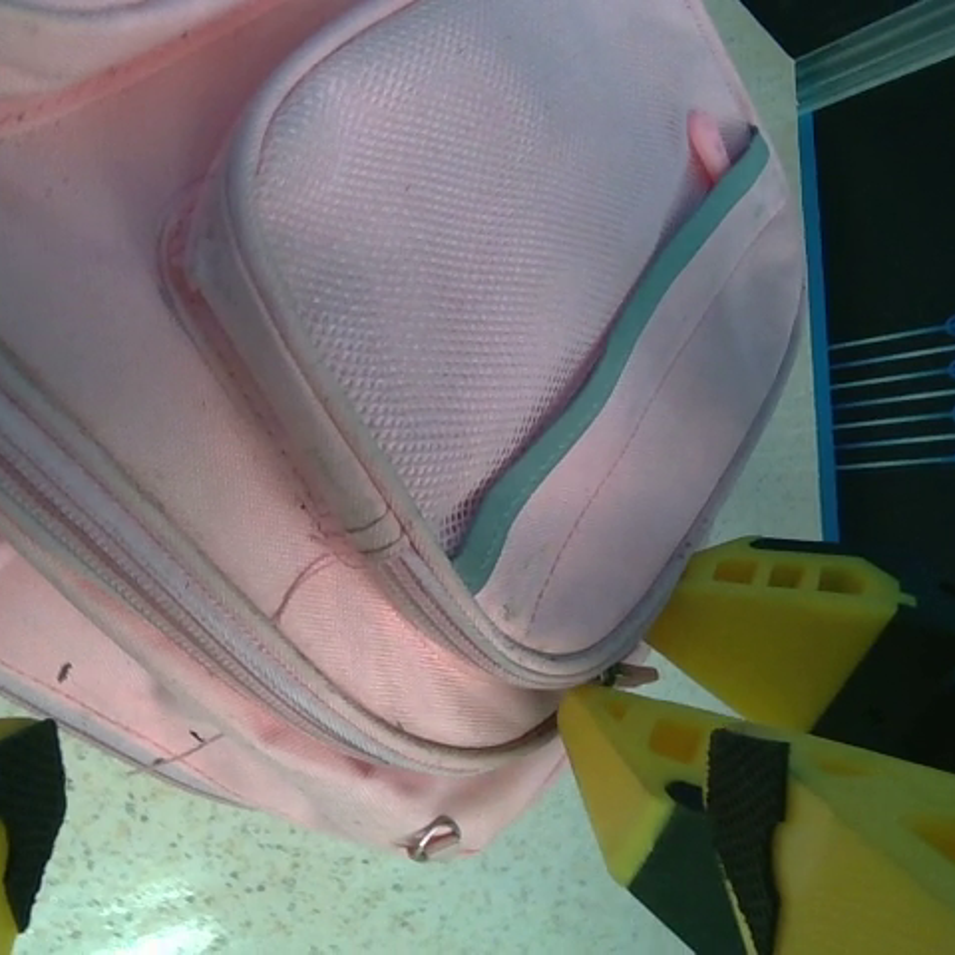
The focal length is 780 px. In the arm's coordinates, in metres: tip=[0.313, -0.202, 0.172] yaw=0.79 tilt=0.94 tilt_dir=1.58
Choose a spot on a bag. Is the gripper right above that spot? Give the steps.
Bag: pixel (273, 379)
Going straight down, the gripper lands at: (104, 692)
Error right in the picture ≈ 0.006 m
Error up in the picture ≈ 0.054 m
Picture right, in the arm's axes = (cos(yaw), sin(yaw)) = (cos(0.79), sin(0.79)) = (0.704, 0.710)
Picture up, in the arm's axes = (-sin(yaw), cos(yaw)) = (-0.710, 0.704)
Move = error right × picture right + error up × picture up = 0.006 × (0.704, 0.710) + 0.054 × (-0.710, 0.704) = (-0.034, 0.042) m
Goal = tip + move = (0.313, -0.202) + (-0.034, 0.042) = (0.279, -0.160) m
Length of the move = √((-0.034)² + 0.042²) = 0.054 m
Lined up (within 0.02 m)? 0.054 ≥ 0.02, so no
